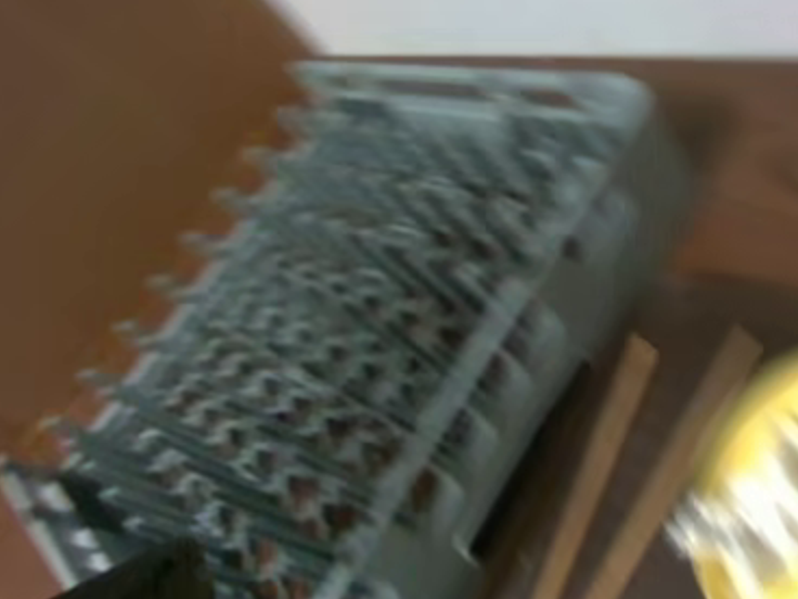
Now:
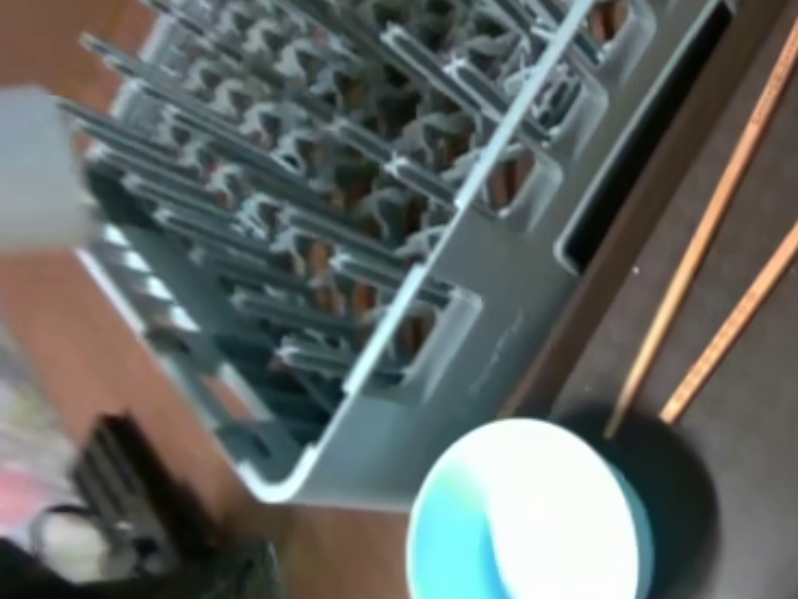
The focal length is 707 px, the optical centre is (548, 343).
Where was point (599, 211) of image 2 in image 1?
[498, 514]
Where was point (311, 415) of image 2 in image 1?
out of view
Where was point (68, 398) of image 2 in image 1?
out of view
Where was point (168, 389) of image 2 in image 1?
out of view
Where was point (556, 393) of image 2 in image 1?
out of view
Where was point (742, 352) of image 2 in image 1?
out of view
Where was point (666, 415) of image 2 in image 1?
out of view
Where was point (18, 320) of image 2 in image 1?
out of view
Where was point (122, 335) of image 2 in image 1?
out of view
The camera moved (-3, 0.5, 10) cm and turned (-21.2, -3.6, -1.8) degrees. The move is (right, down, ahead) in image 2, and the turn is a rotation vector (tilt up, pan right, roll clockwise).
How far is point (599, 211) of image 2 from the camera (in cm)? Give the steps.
Match in image 1: (498, 514)
Lens distortion: small
With the camera's turn undone = (498, 514) rotated by (21.2, 3.6, 1.8) degrees = (542, 248)
Parallax in x = 542 - 599 = -57 px
Pixels from centre = 542 - 548 = -6 px
Depth = (focal length × move right - pixels from centre × move ahead) / parallax = (707 × (-3) - (-6) × 10) / (-57) = (-2121 - (-60)) / (-57) = -2061 / (-57) = 36.2 cm
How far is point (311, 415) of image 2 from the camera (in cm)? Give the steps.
Match in image 1: out of view, so can't triangulate
Depth ≈ 41.3 cm
